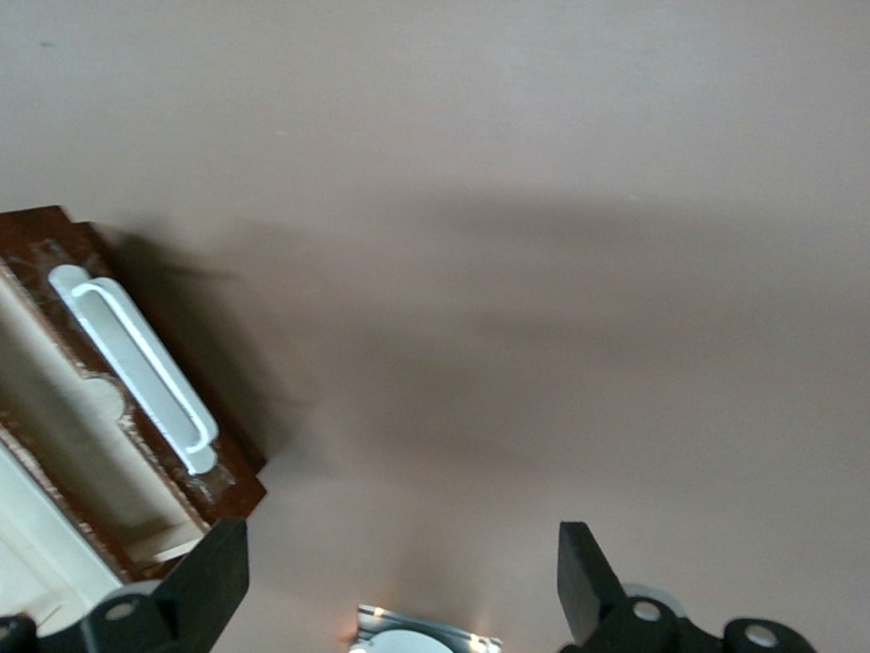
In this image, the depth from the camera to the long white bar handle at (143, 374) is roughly 17.9 inches.
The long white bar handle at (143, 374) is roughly 1.7 inches across.
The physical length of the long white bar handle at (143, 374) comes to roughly 8.3 inches.
